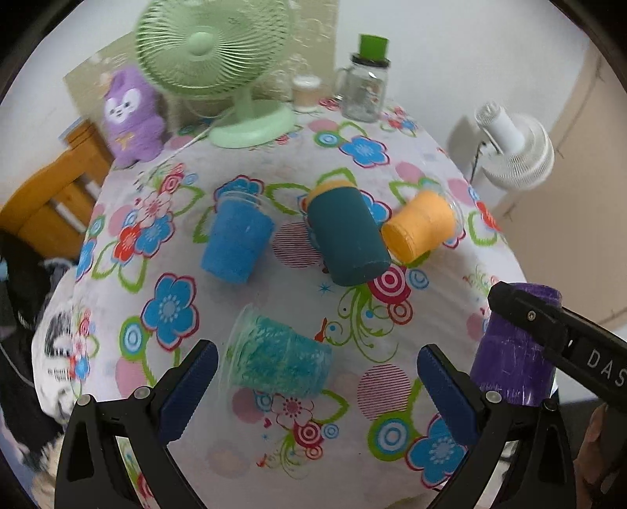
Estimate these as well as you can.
Give the depth of the surface at <307, 321> relative to the camera.
245 millimeters.

Give the depth of the surface at <380, 163> relative to the camera.
351 millimeters.

Give the depth of the surface at <285, 116> relative to the camera.
384 millimeters.

Give the depth of the surface at <414, 425> relative to the camera.
197 millimeters.

